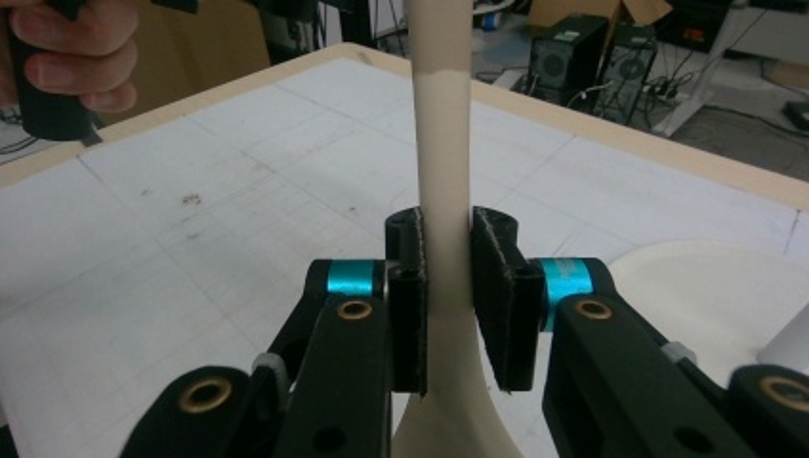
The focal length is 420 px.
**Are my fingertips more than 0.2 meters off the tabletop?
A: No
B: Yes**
A: No

